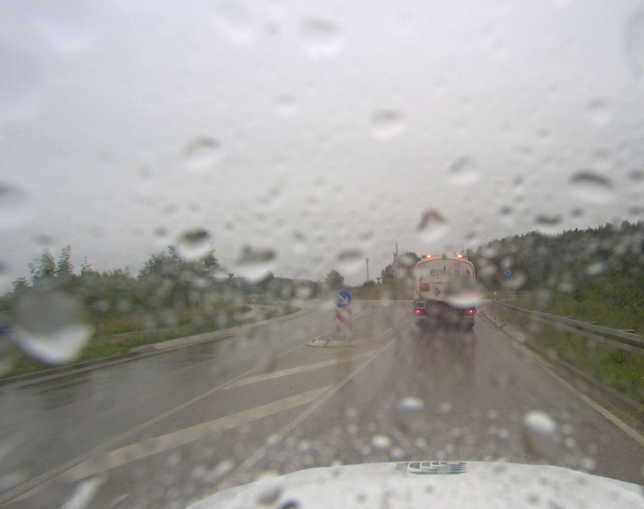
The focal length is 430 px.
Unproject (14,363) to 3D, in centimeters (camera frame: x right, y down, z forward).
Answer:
(-658, 247, 1131)

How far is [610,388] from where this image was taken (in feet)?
17.7

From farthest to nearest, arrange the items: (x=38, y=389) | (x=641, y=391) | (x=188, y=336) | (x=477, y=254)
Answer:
(x=188, y=336), (x=477, y=254), (x=38, y=389), (x=641, y=391)

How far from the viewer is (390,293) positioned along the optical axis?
13837 millimetres

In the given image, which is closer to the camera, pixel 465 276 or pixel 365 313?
pixel 365 313

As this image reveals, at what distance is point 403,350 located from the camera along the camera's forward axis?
13.5 m

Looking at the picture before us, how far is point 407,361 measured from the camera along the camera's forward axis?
44.2 feet

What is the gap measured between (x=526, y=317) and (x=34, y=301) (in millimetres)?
22100

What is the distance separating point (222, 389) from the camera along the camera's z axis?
7778 mm

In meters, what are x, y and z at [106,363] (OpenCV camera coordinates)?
(-5.35, 2.84, 12.59)

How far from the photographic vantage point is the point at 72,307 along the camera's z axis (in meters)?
20.8

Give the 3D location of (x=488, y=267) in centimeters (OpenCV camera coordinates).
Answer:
(638, 46, 1581)

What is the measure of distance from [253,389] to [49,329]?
45.8ft

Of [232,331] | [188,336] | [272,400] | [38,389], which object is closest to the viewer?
[272,400]

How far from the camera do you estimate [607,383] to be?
5605mm

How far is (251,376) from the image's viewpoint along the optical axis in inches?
348

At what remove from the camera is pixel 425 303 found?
53.9ft

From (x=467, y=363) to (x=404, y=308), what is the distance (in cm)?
323

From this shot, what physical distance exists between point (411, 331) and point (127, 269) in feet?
72.0

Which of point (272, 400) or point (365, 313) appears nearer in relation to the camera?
point (272, 400)

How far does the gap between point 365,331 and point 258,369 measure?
16.5 ft

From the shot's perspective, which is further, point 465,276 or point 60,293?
point 60,293

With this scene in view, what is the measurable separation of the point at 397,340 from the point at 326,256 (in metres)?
4.71
